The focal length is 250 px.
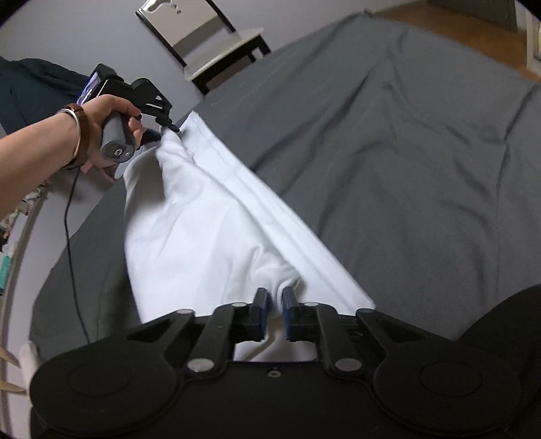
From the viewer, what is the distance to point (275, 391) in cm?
5.1

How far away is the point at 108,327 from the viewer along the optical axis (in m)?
0.289

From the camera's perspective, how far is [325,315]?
8.8cm

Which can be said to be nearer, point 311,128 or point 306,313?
point 306,313

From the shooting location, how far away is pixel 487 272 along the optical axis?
0.126 meters

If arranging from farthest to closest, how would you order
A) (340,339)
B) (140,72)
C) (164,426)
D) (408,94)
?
1. (140,72)
2. (408,94)
3. (340,339)
4. (164,426)

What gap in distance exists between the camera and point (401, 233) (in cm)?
17.2

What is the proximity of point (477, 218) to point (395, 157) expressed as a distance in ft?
0.310

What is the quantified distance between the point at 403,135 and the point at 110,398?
0.900ft

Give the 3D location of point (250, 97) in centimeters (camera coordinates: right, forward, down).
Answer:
(-4.0, 36.8, -22.4)

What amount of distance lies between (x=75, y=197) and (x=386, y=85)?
66.53 inches

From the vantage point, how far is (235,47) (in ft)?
2.867

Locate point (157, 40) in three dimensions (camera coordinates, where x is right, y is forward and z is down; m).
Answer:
(-0.672, 1.002, -1.113)

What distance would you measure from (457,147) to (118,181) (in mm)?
616

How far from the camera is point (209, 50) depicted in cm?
108.5

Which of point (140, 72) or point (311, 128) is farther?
point (140, 72)

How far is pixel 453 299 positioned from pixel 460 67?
30.8 cm

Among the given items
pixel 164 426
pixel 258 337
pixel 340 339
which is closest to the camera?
pixel 164 426

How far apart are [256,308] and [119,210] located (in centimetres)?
44.0

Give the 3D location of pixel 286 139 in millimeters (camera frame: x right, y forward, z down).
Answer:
(14, 280, -111)

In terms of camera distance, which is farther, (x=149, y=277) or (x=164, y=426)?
(x=149, y=277)

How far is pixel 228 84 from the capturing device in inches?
17.22

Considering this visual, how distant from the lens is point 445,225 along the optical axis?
0.510 feet
